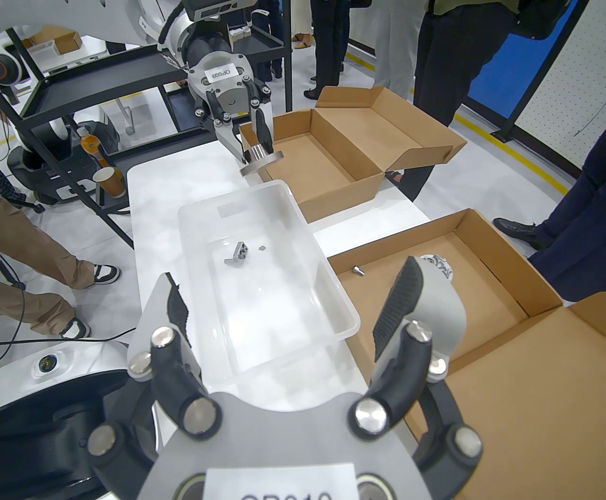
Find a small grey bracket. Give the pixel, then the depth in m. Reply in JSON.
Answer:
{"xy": [237, 253], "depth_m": 0.429}

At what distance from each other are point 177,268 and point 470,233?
575mm

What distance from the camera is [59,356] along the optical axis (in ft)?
1.790

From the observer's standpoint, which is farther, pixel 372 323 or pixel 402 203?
pixel 402 203

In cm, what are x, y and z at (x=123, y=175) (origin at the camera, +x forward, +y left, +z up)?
(83.4, 65.2, 28.2)

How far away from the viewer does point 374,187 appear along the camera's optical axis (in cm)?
49.7

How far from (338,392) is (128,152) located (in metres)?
1.131

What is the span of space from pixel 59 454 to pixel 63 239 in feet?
3.867

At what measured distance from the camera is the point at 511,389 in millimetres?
254

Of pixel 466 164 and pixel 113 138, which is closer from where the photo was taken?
pixel 113 138

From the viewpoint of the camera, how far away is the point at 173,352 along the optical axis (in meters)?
0.074

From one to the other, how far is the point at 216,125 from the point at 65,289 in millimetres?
1348

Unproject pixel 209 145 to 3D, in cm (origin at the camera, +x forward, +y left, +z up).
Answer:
(62.2, 23.9, 28.9)

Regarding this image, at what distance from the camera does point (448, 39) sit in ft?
2.131

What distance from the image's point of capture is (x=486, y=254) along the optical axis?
16.41 inches

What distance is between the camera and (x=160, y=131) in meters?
1.747

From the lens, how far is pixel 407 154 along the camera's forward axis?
464 mm

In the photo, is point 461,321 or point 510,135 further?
point 510,135
